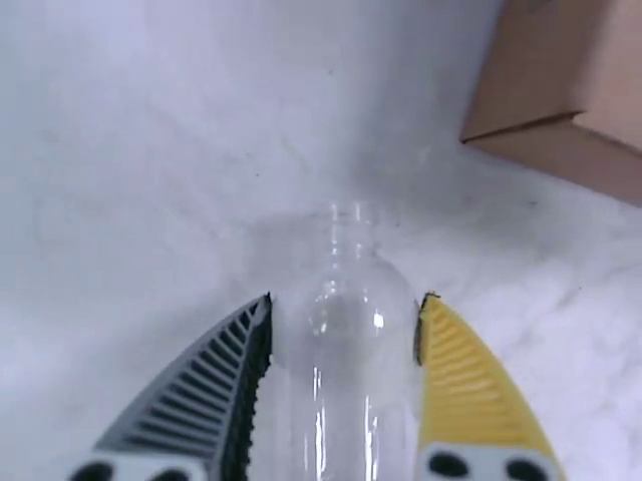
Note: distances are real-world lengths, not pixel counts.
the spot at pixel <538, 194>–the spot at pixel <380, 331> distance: 73 millimetres.
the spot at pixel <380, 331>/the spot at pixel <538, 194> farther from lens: The spot at pixel <538, 194>.
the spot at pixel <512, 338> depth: 155 millimetres.
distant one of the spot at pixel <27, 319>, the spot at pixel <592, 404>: The spot at pixel <592, 404>.
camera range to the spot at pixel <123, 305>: 137 millimetres.
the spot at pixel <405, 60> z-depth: 143 millimetres.
